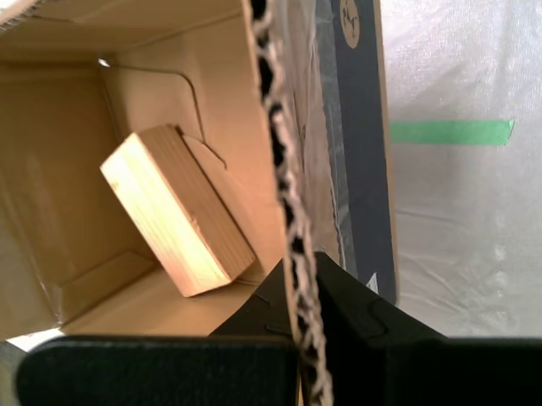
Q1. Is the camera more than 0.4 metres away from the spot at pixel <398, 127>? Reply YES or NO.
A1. NO

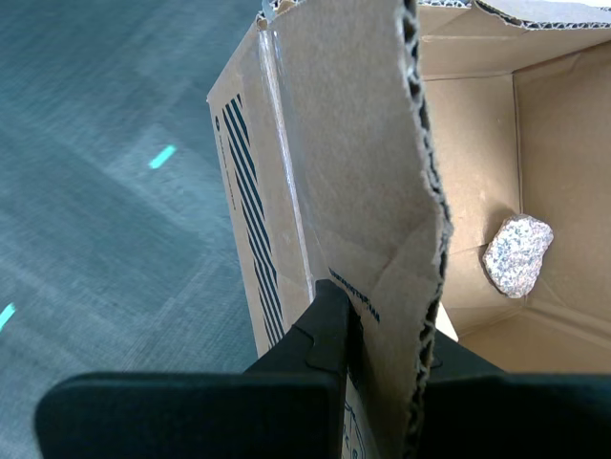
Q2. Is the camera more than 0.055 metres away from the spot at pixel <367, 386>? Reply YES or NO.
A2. YES

